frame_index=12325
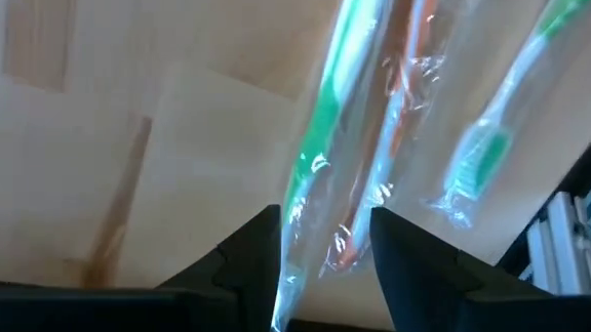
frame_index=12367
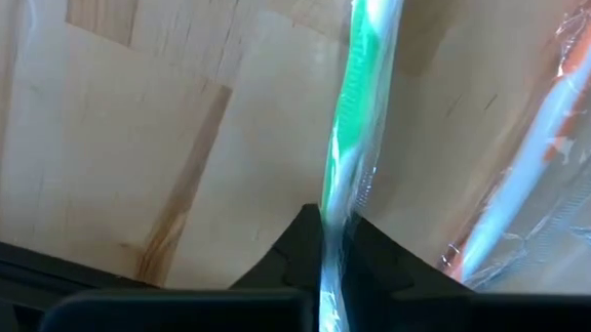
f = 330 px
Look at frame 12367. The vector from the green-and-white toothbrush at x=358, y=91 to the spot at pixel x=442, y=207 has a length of 4.5 cm.
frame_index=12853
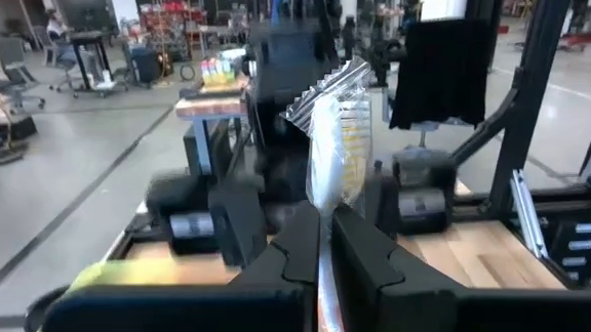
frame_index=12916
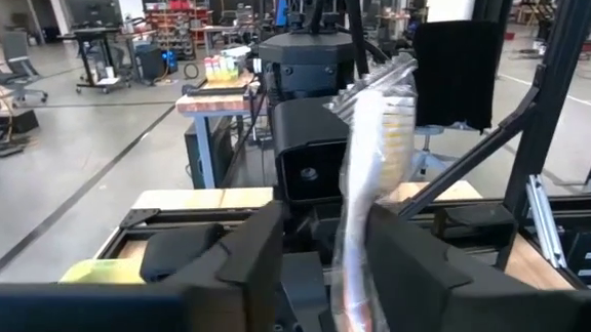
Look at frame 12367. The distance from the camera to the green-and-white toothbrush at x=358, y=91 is 8.3 cm.
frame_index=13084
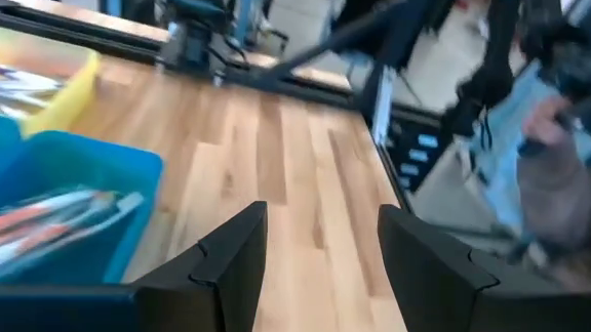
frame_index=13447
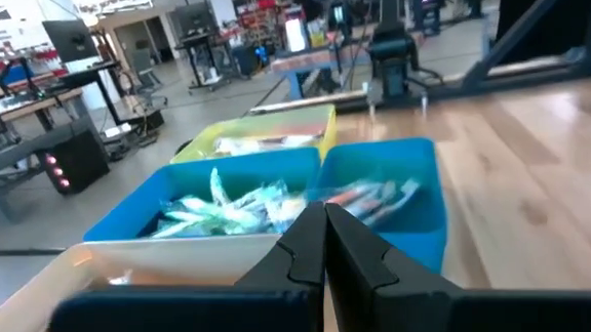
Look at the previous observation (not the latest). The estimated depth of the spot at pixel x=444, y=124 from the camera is 76.2 cm.
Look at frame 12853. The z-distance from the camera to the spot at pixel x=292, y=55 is 23.8 cm.
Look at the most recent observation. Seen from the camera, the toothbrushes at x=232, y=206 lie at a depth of 42.6 cm.
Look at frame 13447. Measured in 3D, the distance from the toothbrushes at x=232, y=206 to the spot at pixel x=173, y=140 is 372.7 cm.
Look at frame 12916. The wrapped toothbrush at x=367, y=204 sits 10.2 cm from the camera.
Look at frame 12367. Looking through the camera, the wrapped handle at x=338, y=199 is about 9.6 cm away.
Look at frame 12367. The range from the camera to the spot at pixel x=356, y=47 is 7.8 cm.
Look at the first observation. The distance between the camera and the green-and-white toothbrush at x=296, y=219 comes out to 13.5 cm.
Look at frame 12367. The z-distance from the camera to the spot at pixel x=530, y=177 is 9.4 cm.
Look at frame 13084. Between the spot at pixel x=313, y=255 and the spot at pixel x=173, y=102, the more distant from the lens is the spot at pixel x=173, y=102.
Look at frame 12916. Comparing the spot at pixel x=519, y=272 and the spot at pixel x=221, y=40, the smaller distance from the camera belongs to the spot at pixel x=519, y=272.
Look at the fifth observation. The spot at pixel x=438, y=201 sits 212.2 cm from the camera.
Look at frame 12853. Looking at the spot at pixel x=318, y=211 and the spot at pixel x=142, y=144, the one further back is the spot at pixel x=142, y=144.
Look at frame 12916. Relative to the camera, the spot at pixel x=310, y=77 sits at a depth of 21.0 cm.
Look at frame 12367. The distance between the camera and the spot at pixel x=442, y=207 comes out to 10.0 cm.
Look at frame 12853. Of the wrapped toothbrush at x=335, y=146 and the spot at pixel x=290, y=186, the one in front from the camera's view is the wrapped toothbrush at x=335, y=146.
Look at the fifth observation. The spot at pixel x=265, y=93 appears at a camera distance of 66.4 cm.
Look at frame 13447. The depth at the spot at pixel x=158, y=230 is 43.4 cm.
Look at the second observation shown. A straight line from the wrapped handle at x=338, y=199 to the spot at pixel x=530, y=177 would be 5.5 cm long.
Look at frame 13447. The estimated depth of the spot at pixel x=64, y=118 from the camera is 363.5 cm.
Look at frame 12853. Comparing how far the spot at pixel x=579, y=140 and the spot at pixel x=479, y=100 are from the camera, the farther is the spot at pixel x=579, y=140.
